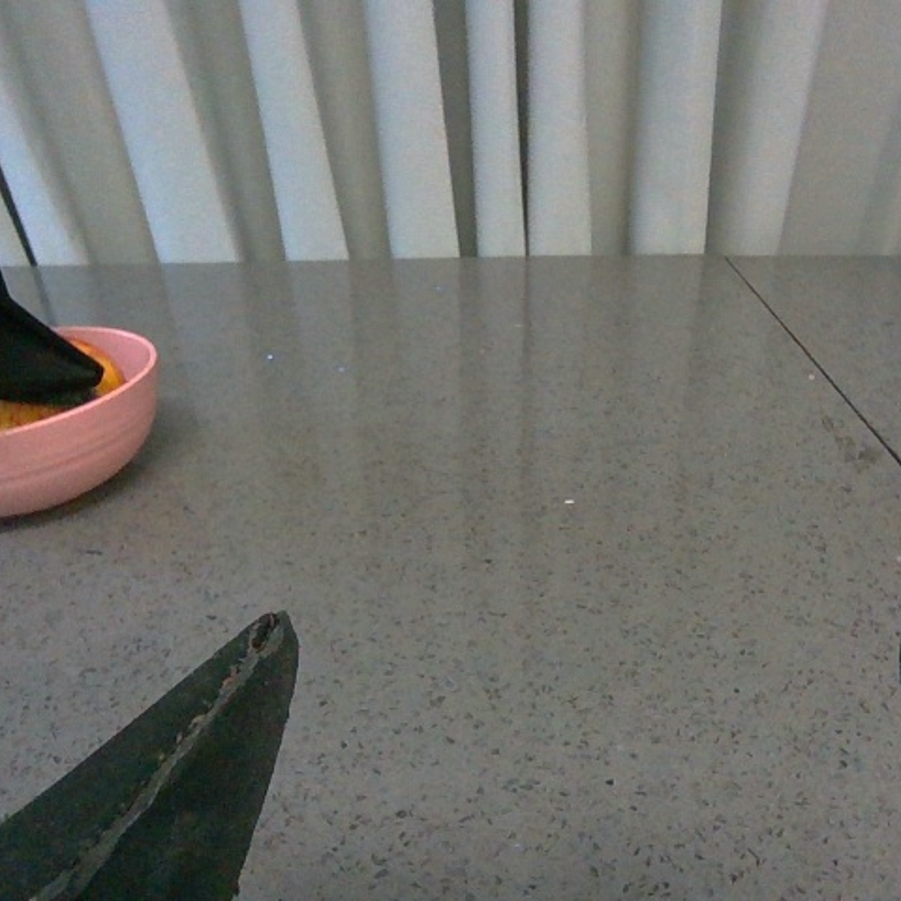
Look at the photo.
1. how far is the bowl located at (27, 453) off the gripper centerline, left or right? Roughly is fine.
Left: 8 inches
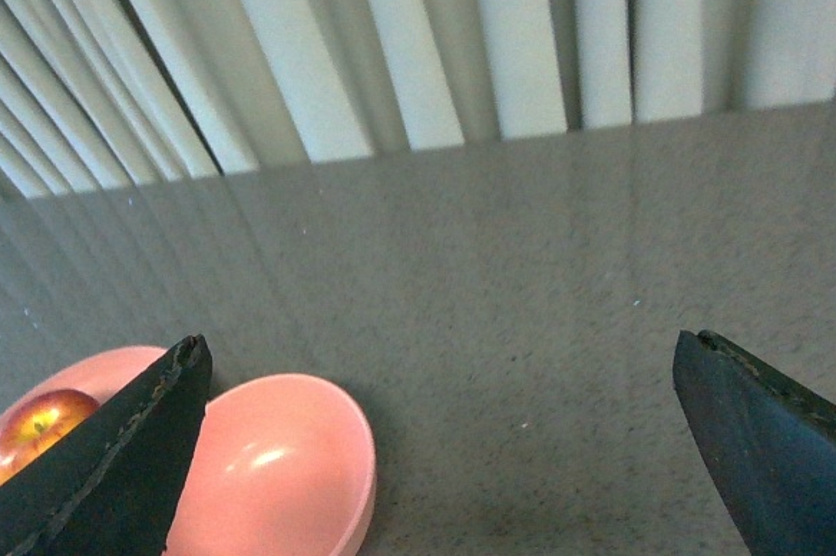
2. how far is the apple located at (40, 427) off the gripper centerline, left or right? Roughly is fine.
Left: 9 inches
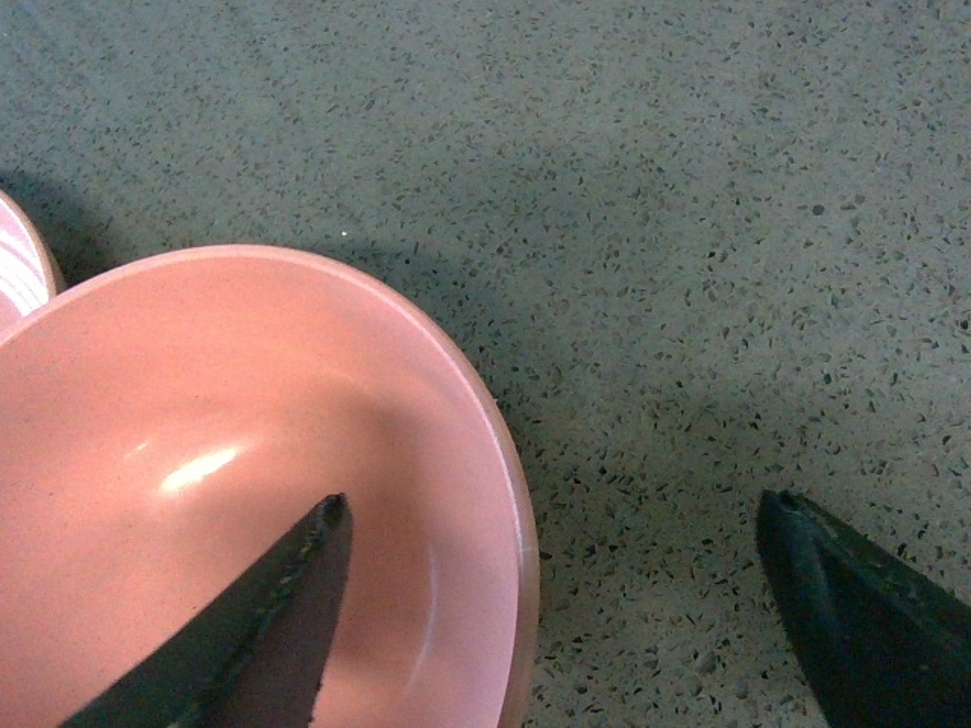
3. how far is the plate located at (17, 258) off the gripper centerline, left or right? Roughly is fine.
Left: 6 inches
